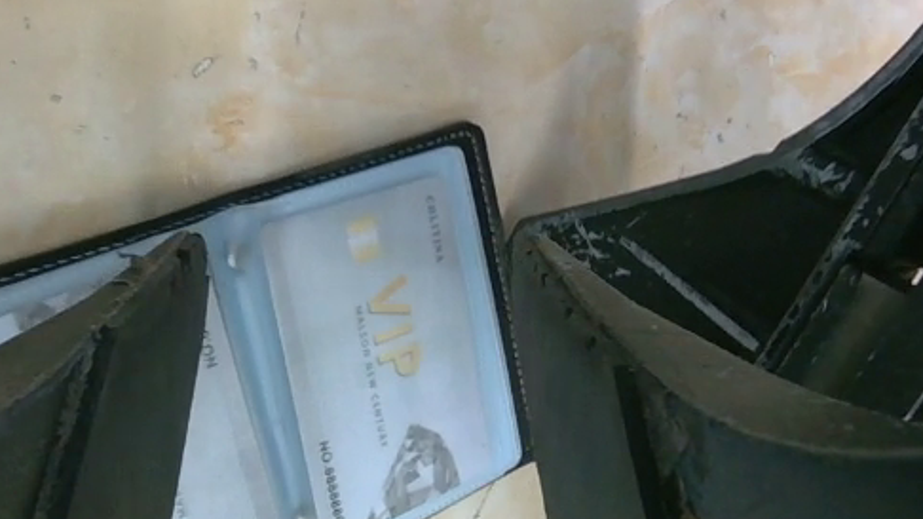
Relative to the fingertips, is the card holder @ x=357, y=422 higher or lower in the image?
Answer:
lower
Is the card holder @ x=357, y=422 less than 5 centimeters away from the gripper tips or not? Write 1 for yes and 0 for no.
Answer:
0
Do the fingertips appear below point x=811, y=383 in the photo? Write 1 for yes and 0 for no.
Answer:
0
